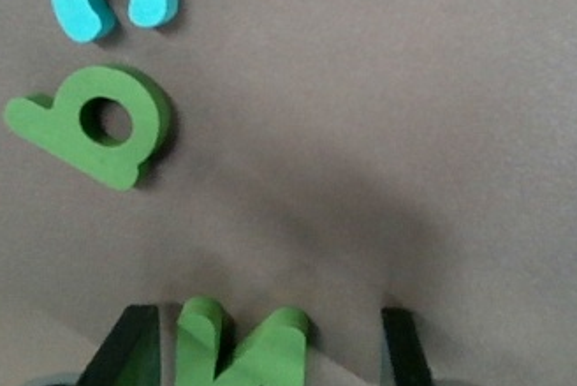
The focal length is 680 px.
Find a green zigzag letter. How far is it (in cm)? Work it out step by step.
Pixel: (266, 362)
Edges: (176, 369), (303, 378)
Size in pixels = sqrt((303 - 176)^2 + (378 - 369)^2) = 127 px
Real size: about 2.9 cm
Distance from the camera = focal length * real size / size in pixels = 680 * 2.9 / 127 = 15.5 cm
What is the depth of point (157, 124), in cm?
14.5
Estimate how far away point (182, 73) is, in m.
0.148
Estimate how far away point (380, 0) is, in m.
0.141
